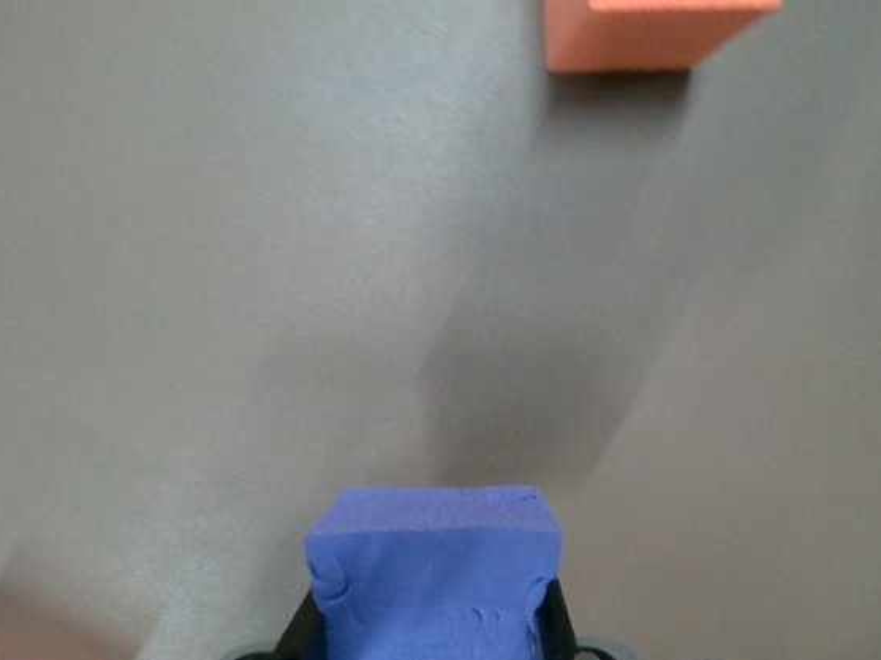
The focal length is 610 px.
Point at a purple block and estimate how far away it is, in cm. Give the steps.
Pixel: (429, 576)
Endpoints: (326, 622), (535, 622)
Span in pixels = 535 - 326 = 209 px
True span ≈ 4.6 cm
Distance from the camera = focal length * true span / span in pixels = 610 * 4.6 / 209 = 13.4 cm
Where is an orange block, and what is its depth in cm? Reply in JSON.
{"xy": [593, 35], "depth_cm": 19.6}
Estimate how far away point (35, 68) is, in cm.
21.6
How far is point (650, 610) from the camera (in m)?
0.275
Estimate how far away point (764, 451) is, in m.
0.267
